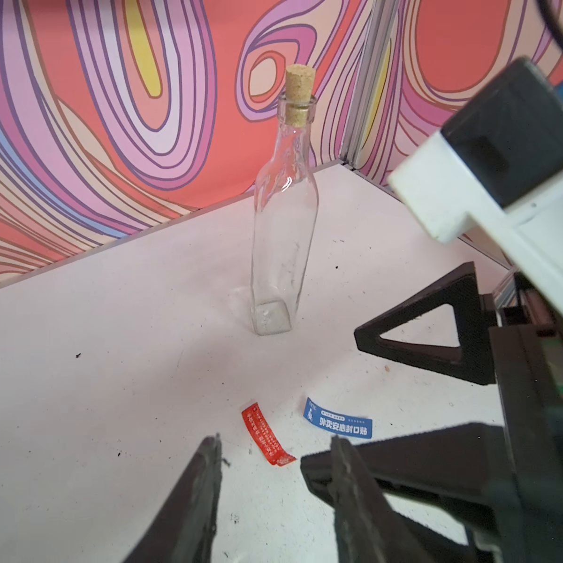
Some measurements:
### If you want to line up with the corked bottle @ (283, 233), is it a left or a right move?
Should be right.

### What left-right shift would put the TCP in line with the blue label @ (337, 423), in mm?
Best guess: 70 millimeters to the right.

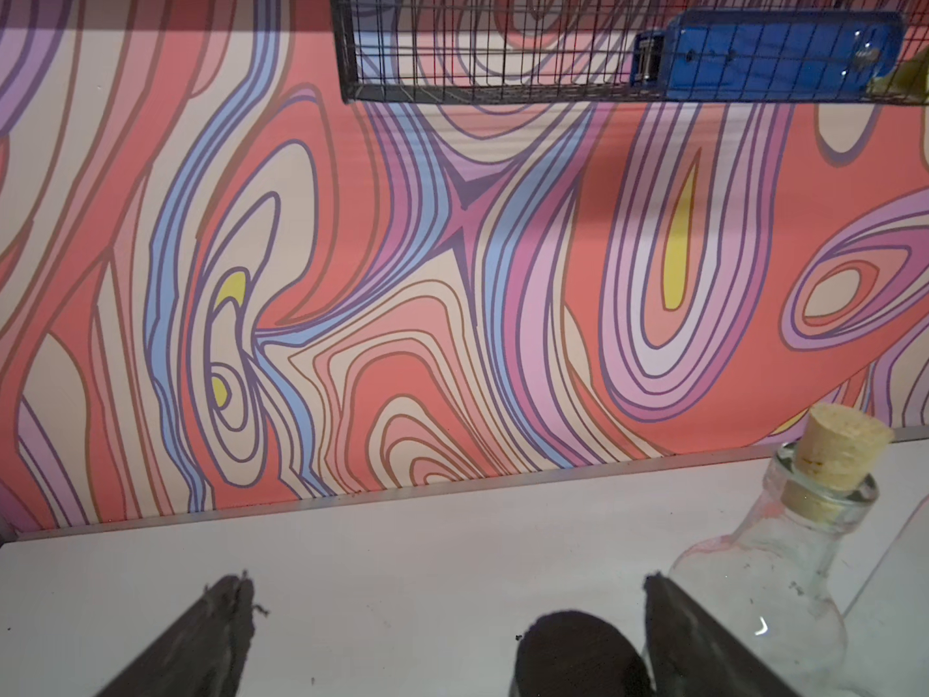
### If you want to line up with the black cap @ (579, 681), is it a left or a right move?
Should be right.

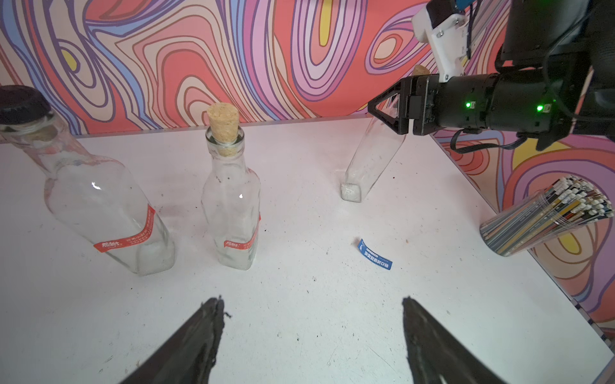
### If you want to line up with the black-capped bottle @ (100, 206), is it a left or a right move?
Should be left.

